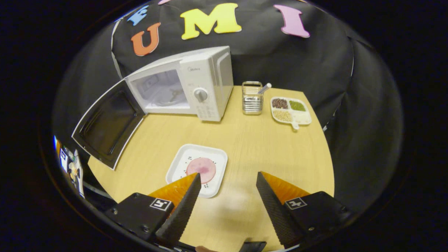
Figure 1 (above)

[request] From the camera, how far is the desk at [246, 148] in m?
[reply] approx. 0.327 metres
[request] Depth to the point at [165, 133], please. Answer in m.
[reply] approx. 0.408 metres
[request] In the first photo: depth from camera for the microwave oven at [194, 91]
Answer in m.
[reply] approx. 0.307 metres
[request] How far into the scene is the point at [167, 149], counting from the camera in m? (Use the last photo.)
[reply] approx. 0.352 metres
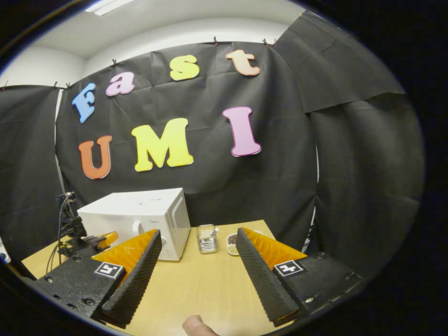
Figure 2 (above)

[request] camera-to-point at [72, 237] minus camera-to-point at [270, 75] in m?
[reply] approx. -0.599 metres
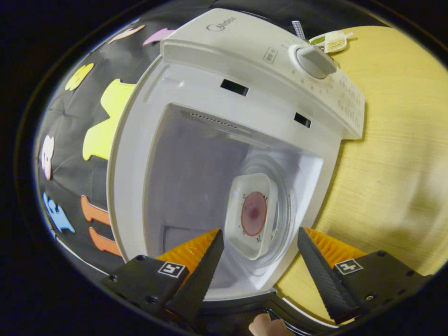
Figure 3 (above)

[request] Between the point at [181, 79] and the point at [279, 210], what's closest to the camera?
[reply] the point at [181, 79]
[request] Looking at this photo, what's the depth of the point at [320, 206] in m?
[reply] approx. 0.165 metres
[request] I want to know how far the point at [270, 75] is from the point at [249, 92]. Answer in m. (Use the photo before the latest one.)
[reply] approx. 0.236 metres
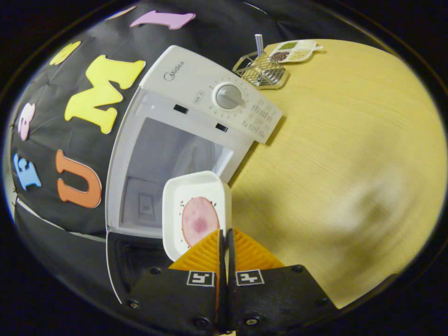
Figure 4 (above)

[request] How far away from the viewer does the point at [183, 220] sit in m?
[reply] approx. 0.206 metres
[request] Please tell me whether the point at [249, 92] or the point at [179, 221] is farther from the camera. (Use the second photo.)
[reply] the point at [249, 92]
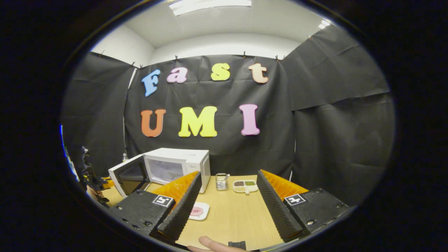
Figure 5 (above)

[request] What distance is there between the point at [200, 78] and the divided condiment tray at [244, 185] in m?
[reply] approx. 1.109 metres
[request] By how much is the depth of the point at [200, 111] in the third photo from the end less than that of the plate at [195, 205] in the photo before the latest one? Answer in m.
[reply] 0.086 metres
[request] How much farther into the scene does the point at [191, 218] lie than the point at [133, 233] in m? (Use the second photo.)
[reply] approx. 0.449 metres
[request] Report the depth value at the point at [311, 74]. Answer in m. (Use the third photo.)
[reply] approx. 0.085 metres
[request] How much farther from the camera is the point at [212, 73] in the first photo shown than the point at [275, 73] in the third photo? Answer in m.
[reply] 0.190 metres
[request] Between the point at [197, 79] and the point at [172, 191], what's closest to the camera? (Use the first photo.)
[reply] the point at [172, 191]
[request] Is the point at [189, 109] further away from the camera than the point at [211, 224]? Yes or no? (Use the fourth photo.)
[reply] yes
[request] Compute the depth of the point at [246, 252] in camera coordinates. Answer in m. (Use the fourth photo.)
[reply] approx. 0.094 metres
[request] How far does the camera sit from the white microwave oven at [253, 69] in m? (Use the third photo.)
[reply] approx. 0.084 metres
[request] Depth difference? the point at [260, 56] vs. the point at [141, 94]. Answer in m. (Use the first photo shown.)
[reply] approx. 0.081 metres
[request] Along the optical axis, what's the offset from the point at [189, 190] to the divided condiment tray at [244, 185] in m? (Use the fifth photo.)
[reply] approx. 0.567 metres
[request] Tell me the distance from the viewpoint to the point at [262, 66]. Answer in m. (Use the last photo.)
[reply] approx. 1.035 metres
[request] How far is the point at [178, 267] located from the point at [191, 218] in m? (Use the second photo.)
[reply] approx. 0.427 metres
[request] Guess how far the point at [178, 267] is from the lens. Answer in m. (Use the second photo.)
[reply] approx. 0.413 metres
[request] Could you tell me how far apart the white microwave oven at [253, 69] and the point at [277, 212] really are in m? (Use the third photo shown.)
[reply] approx. 0.203 metres
